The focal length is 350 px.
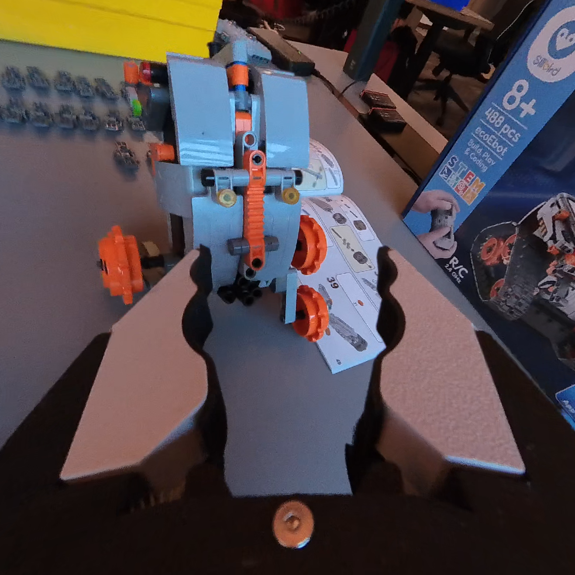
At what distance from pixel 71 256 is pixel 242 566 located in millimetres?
253

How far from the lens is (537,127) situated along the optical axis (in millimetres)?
259

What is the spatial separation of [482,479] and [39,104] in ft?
1.41

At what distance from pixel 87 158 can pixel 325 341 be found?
0.854 ft

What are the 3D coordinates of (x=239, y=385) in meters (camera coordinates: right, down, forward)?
(-0.030, 0.061, 0.223)

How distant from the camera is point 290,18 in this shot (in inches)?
125.52

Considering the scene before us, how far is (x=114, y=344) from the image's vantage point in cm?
8.9

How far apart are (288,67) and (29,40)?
0.34 meters

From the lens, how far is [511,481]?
59 millimetres

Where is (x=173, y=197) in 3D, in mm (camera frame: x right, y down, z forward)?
(-54, -43, 169)

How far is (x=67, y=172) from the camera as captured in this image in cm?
29.6

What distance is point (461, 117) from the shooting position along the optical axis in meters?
3.06

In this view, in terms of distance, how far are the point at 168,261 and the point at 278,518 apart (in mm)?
186

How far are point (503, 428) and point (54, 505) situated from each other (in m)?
0.08

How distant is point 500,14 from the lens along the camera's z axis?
2453 millimetres

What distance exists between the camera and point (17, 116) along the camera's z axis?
1.016 ft

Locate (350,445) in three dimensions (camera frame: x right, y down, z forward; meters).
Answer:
(0.040, 0.098, 0.219)

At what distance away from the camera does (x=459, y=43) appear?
2.59 m
